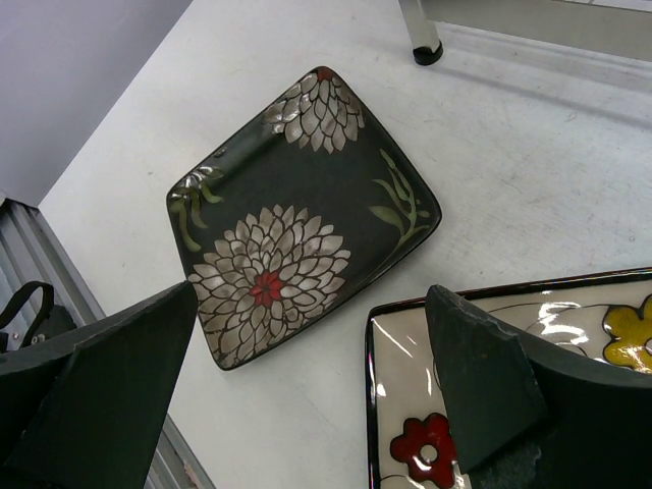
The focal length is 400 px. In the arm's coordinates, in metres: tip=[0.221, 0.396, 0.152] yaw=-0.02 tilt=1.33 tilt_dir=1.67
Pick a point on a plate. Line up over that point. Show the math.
Plate: at (304, 208)
Going straight down, the gripper lands at: (399, 347)
Error right in the picture: about -0.069 m
Error up in the picture: about 0.116 m
Picture right, in the arm's axes = (cos(yaw), sin(yaw)) = (cos(-0.02), sin(-0.02)) = (1.000, -0.020)
Picture up, in the arm's axes = (-sin(yaw), cos(yaw)) = (0.020, 1.000)
Move = error right * picture right + error up * picture up = -0.069 * (1.000, -0.020) + 0.116 * (0.020, 1.000) = (-0.067, 0.117) m
New position = tip + move = (0.221, 0.396) + (-0.067, 0.117) = (0.154, 0.513) m
Distance to move = sqrt((-0.067)^2 + 0.117^2) = 0.135 m
Already lined up (within 0.02 m)? 0.135 >= 0.02, so no
